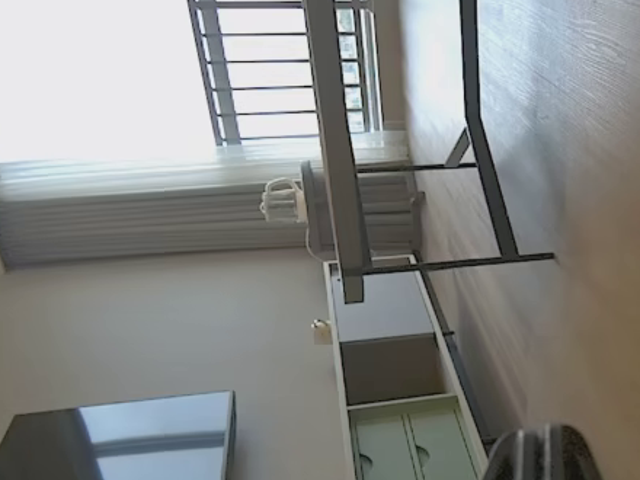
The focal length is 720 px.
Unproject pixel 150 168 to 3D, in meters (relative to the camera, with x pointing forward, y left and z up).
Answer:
(4.089, 0.820, 0.348)

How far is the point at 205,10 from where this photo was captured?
400.3 centimetres

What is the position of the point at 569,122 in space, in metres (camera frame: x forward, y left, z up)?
(1.628, -0.565, 0.280)

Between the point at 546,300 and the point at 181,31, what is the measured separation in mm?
2758

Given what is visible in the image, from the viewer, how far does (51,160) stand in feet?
13.967

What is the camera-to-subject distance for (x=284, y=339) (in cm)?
304.9

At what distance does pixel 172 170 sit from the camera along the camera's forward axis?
4.033m

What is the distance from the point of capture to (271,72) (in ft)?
13.424

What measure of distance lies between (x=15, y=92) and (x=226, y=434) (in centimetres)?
250.4

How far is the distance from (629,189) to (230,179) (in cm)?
287.2

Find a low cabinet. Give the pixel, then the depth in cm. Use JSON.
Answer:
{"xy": [406, 451], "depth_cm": 176.0}

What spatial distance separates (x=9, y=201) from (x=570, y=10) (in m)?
3.151

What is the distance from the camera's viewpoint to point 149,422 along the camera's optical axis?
2.505 meters

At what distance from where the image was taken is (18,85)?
13.631 ft

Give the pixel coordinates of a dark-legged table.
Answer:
(330, 101)

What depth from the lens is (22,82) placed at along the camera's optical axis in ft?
13.616
